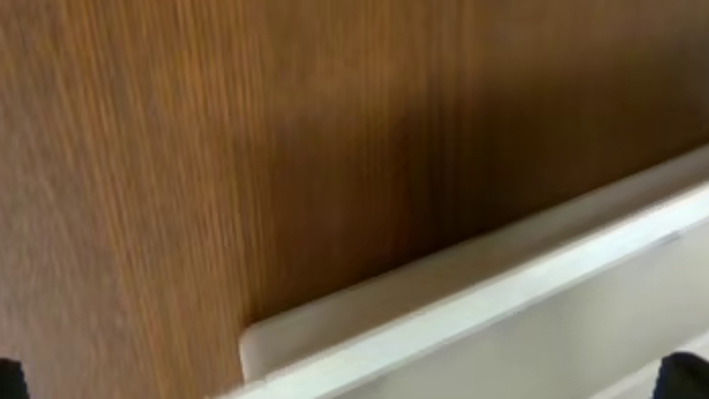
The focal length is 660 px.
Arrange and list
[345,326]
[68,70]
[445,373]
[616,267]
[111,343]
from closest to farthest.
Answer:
[68,70], [111,343], [345,326], [445,373], [616,267]

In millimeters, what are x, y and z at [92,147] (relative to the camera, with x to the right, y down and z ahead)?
(-69, -14, 174)

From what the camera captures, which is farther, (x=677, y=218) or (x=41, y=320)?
(x=677, y=218)

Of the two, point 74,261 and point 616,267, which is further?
point 616,267

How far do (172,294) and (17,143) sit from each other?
0.068 metres

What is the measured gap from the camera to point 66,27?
0.157 meters

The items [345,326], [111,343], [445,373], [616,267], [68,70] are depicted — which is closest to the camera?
[68,70]

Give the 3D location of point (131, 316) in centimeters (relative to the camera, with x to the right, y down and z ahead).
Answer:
(-6.8, 3.6, 20.4)

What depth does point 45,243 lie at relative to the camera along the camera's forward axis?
0.589ft

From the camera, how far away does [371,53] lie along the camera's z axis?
203 mm

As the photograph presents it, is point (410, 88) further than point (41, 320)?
Yes

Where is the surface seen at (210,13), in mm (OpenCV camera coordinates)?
(-38, -50, 172)

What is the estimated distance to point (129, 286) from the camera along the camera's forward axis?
0.652 feet

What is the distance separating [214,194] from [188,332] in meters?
0.050

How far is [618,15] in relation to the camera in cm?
25.0

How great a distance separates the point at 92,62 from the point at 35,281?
0.212 ft

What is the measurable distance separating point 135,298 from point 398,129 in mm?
99

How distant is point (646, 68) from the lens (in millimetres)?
273

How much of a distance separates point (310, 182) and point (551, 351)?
14.3 centimetres

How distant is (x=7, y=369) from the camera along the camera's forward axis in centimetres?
9.2

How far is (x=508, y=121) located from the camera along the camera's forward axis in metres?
0.247

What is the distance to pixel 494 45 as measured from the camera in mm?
226
